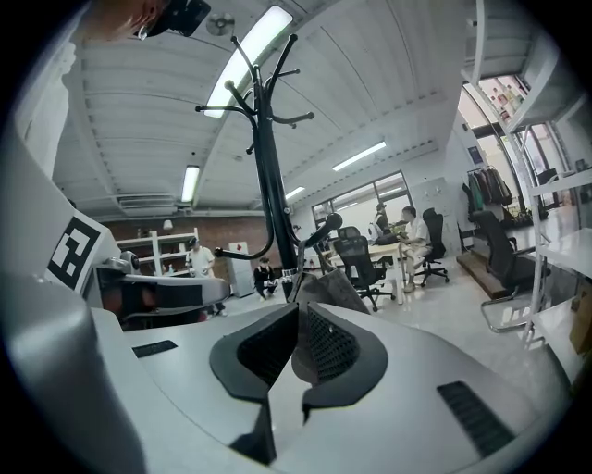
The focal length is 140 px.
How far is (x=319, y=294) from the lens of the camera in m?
0.158

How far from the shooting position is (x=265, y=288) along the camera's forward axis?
3050 mm

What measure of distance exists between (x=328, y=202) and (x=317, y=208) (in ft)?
1.597

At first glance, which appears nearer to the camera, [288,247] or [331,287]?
[331,287]

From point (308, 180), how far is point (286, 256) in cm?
402.4

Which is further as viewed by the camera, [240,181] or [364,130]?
[240,181]

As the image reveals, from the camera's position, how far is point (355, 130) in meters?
2.164

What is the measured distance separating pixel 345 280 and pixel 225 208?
474.0 cm

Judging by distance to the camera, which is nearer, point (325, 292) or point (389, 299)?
point (325, 292)

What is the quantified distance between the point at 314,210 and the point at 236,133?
375.8 cm

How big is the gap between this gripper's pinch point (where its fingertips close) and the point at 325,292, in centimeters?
6.3

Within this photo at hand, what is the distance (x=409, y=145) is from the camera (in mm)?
2620

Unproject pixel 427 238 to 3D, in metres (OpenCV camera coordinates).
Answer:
(1.842, 0.042, 1.610)

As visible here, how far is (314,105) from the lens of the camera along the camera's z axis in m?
1.554

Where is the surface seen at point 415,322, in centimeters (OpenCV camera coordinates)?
(122.3, 92.5, 108.5)

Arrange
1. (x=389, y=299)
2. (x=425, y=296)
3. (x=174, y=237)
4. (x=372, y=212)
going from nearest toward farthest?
(x=425, y=296) < (x=389, y=299) < (x=174, y=237) < (x=372, y=212)

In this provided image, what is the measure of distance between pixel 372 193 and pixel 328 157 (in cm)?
189.1

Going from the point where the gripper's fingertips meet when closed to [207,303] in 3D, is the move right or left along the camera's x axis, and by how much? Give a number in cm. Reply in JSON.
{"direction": "left", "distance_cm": 8.6}

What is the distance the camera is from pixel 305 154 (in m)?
2.758

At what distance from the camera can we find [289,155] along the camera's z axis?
105.02 inches

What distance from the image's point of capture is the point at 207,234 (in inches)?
143.19

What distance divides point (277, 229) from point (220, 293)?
6.14 inches

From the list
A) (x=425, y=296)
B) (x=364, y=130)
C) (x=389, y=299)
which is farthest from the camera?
(x=364, y=130)

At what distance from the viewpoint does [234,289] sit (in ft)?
12.065

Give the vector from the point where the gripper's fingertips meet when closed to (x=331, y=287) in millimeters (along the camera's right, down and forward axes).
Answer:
(43, 8, 49)

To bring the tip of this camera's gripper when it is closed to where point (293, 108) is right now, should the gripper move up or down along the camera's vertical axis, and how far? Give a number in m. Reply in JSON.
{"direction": "up", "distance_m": 1.838}

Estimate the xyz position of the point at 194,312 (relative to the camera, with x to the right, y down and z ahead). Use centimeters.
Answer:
(-12.3, 9.0, 12.8)
